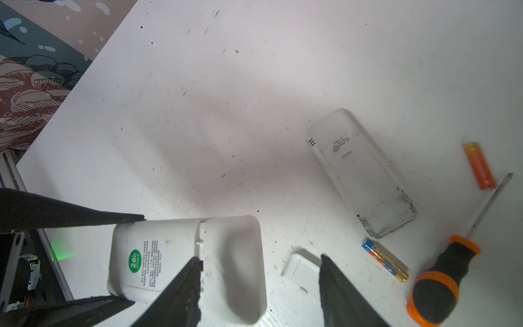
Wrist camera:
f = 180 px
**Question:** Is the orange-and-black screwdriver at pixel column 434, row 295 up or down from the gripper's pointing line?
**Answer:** down

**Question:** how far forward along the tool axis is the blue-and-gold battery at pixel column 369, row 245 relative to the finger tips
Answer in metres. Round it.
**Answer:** 0.07

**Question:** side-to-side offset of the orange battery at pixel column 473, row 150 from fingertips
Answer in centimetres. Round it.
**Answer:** right: 21

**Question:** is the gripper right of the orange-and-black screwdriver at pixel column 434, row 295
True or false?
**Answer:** False

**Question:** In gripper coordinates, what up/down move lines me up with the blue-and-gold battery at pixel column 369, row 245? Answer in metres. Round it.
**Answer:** down: 0.07

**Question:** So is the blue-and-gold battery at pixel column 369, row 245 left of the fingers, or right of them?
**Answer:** right

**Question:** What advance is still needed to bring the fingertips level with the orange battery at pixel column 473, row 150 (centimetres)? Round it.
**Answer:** 10

